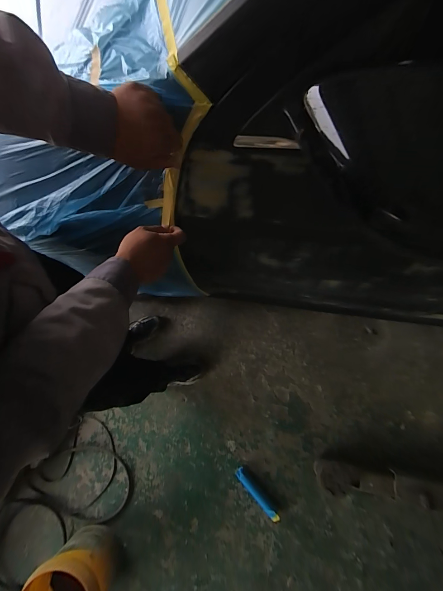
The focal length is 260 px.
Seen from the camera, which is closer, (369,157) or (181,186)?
(369,157)

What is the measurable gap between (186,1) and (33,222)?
468 mm

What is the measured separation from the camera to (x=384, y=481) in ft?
3.305

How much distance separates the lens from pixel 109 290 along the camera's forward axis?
1.185ft

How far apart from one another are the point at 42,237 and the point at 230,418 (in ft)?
3.213

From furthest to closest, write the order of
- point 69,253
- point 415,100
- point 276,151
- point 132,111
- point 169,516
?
point 169,516
point 69,253
point 276,151
point 132,111
point 415,100

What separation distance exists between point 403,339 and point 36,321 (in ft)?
4.714

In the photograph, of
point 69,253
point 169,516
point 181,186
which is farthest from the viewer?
point 169,516

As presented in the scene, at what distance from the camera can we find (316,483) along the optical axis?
1046 millimetres

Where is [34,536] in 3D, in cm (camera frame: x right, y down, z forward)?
(-71.7, 92.3, 97.8)

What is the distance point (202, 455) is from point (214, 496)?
0.157 meters

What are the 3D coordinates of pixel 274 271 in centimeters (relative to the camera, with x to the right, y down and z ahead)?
(13.0, -5.9, 64.0)

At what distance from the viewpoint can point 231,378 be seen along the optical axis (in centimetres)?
119.2

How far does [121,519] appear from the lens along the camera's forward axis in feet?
3.277

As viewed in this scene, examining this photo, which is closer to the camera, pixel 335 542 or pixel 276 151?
pixel 276 151

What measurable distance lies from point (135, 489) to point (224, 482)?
1.168 feet

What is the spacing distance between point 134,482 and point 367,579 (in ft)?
3.208

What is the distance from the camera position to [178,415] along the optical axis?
112.7cm

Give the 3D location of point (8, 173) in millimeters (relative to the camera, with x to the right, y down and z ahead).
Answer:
(-419, -240, 501)

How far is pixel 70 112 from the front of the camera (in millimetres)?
300

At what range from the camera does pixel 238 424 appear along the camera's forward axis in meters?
1.137

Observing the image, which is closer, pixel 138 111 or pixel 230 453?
pixel 138 111

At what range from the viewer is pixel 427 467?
101.5 cm
